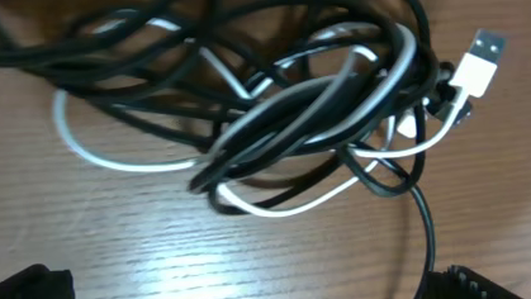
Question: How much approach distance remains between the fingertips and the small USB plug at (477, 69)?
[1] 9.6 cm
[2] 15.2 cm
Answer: 1

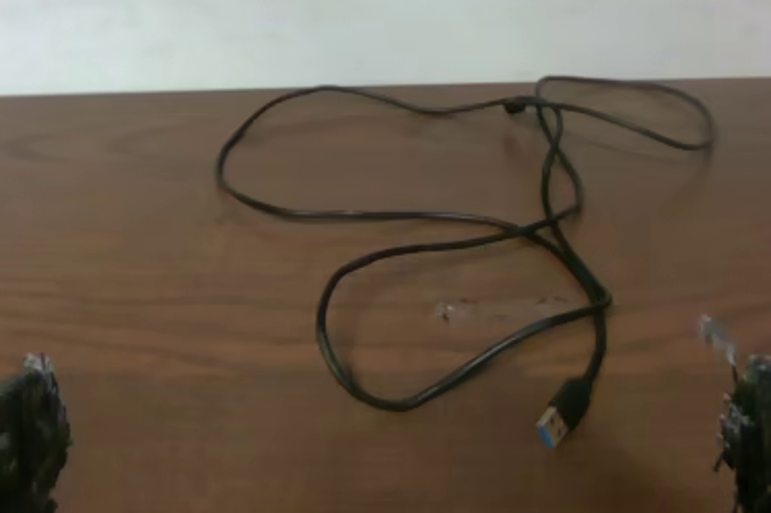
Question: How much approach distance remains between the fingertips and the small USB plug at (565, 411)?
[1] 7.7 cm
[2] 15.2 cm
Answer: 2

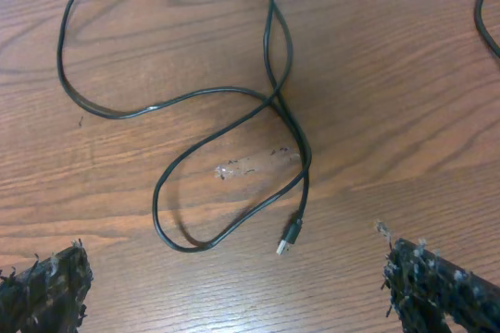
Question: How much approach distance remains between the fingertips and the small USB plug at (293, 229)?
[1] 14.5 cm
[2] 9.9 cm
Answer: 1

